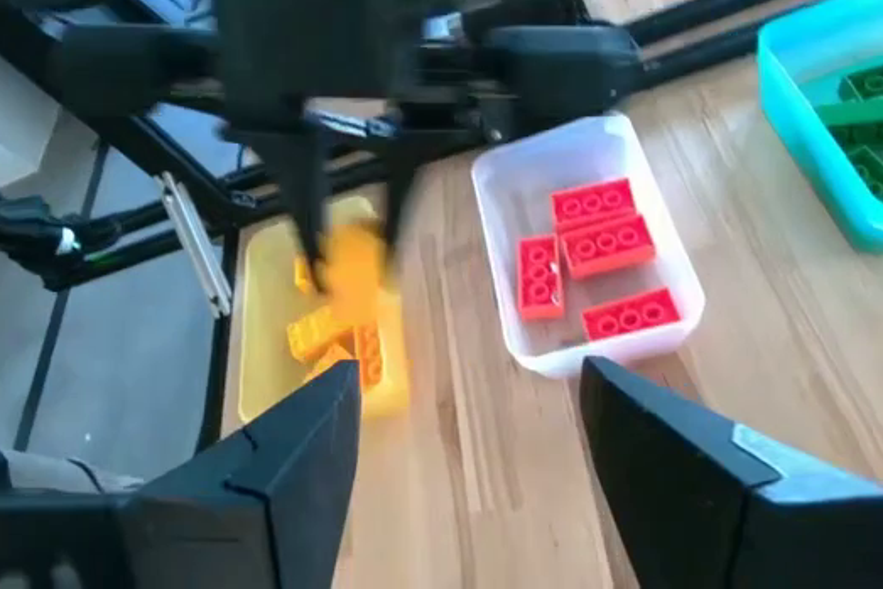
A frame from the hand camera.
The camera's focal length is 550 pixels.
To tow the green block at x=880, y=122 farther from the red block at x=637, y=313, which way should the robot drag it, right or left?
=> right
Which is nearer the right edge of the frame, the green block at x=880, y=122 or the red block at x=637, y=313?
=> the green block
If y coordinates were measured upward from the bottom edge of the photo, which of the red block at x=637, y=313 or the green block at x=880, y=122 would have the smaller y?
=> the red block
